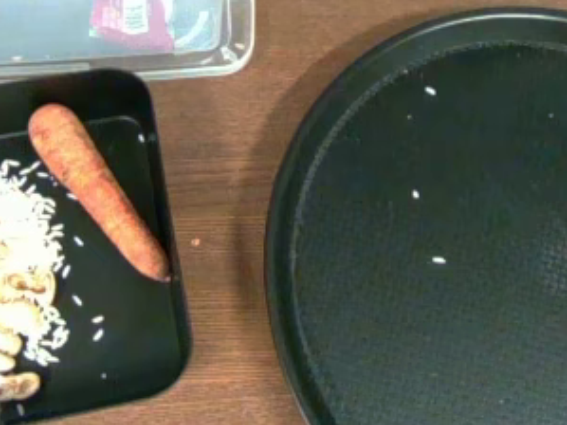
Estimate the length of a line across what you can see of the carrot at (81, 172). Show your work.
Actual size: about 11.3 cm
Edge pixels: (41, 109), (147, 275)
Size in the image = sqrt((147 - 41)^2 + (275 - 109)^2) = 197 px
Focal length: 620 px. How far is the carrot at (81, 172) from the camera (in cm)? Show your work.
Depth = focal length * actual size / size in the image = 620 * 11.3 / 197 = 35.6 cm
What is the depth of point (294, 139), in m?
0.372
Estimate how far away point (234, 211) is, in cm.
37.2
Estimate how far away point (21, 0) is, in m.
0.326
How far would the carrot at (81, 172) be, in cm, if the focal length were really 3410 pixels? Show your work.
Depth = focal length * actual size / size in the image = 3410 * 11.3 / 197 = 195.6 cm
